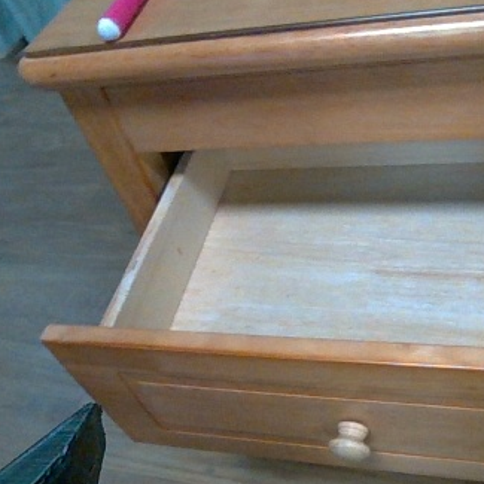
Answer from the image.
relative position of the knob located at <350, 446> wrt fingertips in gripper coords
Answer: Right by 2.8cm, down by 18.0cm and forward by 17.3cm
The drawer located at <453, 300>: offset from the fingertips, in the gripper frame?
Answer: Right by 11.3cm, down by 15.6cm and forward by 29.5cm
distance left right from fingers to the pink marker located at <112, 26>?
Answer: Left by 12.3cm
